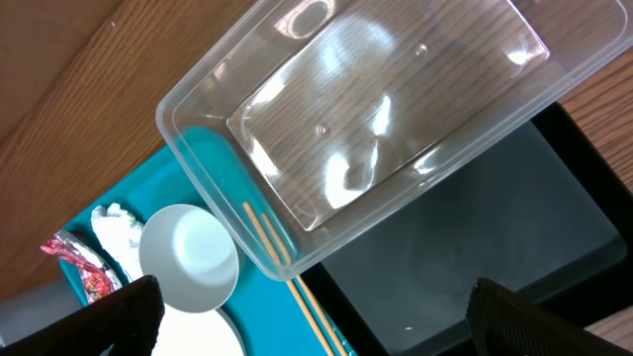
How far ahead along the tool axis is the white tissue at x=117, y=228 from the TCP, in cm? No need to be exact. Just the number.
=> 25
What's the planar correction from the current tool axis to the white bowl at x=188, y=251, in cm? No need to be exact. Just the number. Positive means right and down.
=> (-15, 17)
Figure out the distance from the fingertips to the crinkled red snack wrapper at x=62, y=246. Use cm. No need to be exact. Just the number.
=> 43
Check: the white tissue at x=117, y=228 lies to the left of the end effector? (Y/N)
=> Y
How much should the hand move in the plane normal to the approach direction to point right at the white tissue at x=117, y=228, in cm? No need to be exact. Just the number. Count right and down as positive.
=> (-24, 15)
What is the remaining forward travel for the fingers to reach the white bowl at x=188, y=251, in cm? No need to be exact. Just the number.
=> 24
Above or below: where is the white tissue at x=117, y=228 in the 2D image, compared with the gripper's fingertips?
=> above
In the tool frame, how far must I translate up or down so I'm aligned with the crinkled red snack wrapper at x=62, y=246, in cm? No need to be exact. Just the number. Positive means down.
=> 17
